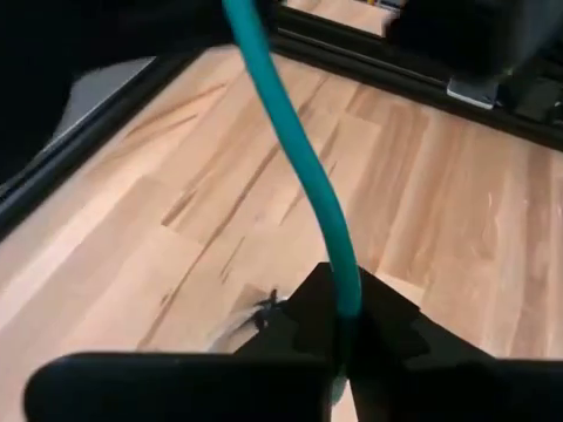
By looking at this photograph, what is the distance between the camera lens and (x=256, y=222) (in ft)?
1.049

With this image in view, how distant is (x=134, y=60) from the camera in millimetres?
100

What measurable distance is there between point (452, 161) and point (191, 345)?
295 mm

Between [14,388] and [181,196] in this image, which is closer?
[14,388]

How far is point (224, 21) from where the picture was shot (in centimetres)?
9.9

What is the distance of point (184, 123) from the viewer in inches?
15.07

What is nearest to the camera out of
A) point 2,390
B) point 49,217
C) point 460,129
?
point 2,390

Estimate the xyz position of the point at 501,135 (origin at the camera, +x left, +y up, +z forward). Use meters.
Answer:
(-0.237, 0.081, 0.401)

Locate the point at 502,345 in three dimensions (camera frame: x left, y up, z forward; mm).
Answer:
(-162, -98, 270)

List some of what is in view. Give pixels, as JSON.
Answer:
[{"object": "teal cord", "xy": [345, 281]}]

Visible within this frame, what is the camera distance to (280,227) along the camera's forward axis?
318 millimetres

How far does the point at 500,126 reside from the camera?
40.2 cm

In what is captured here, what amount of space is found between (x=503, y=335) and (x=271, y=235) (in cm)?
19.2

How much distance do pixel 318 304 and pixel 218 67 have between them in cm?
41.5

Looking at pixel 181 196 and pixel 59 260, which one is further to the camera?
pixel 181 196

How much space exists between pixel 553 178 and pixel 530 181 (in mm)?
26

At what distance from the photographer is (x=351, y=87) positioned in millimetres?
433

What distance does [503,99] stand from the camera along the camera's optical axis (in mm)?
397
